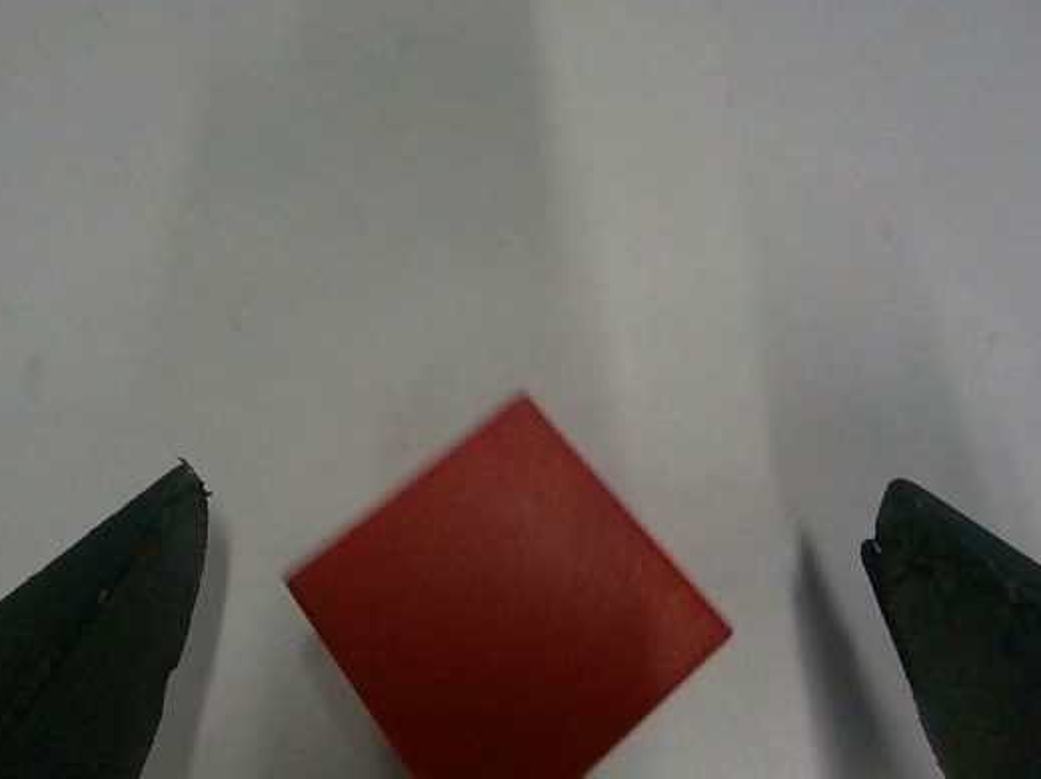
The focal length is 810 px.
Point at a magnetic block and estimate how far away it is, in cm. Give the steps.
Position in the image: (510, 610)
Edges: (376, 721), (634, 519)
Apparent span = sqrt((634 - 376)**2 + (721 - 519)**2) = 328 px
Physical span ~ 3.4 cm
Distance = focal length * physical span / apparent span = 810 * 3.4 / 328 = 8.4 cm
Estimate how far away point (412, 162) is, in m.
0.139
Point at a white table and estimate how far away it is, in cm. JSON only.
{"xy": [212, 120], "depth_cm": 14.2}
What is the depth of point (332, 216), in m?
0.135
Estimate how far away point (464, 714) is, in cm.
8.1
